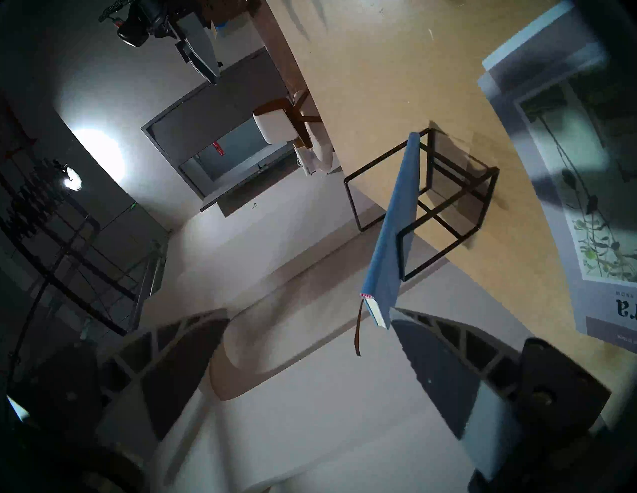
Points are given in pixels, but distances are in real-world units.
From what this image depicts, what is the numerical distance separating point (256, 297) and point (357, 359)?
110.7 cm

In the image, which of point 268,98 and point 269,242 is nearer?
point 269,242

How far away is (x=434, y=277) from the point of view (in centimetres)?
133.8

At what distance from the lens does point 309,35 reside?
0.420m

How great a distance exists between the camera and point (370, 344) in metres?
1.249

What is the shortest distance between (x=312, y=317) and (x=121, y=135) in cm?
366.9

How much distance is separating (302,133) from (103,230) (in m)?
4.433

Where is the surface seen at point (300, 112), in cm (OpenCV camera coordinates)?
(-16.9, -128.4, 222.9)

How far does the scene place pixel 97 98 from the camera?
2.518 meters

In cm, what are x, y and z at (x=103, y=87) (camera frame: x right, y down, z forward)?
(-287.3, -213.4, 247.7)

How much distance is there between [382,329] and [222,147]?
5.611m

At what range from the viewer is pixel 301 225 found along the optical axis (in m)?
2.191

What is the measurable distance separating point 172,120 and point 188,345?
13.281 ft

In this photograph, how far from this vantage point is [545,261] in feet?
0.803

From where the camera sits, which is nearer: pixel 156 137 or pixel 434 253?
pixel 434 253

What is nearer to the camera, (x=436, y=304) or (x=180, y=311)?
(x=436, y=304)

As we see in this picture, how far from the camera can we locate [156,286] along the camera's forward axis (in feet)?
9.830

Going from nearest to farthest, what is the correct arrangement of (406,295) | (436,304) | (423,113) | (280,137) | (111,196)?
(423,113), (436,304), (406,295), (280,137), (111,196)

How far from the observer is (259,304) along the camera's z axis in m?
2.058

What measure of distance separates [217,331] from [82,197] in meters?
5.749

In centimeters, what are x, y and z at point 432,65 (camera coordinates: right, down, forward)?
(12.6, -20.0, 23.7)

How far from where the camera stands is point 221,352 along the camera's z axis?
6.214ft

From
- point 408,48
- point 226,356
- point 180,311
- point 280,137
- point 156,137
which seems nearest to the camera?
point 408,48
